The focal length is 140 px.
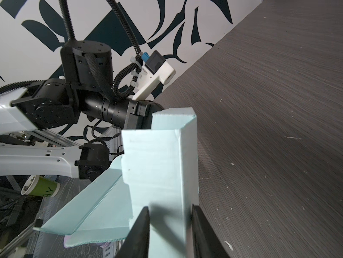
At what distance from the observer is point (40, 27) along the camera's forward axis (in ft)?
1.427

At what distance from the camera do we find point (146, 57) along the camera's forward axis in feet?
0.832

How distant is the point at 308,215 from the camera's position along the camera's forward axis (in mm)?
209

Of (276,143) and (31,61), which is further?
(31,61)

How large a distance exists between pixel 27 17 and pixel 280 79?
0.703m

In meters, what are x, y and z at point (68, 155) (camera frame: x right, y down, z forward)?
(-0.255, 0.060, 0.356)

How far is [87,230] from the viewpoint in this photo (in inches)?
6.01

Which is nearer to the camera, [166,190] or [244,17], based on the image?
[166,190]

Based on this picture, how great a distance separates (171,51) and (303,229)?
617 mm

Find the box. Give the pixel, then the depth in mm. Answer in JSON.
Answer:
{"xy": [157, 160], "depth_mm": 80}

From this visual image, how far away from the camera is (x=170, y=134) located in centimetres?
7.5

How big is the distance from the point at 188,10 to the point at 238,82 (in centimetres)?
33.3

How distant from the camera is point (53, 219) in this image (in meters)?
0.166

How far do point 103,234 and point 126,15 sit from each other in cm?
57.6

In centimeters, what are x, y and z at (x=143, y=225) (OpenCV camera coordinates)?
(-1.4, 4.6, 7.3)

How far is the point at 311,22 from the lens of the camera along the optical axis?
0.370m

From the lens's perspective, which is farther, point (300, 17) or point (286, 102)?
point (300, 17)

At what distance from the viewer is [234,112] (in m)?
0.365
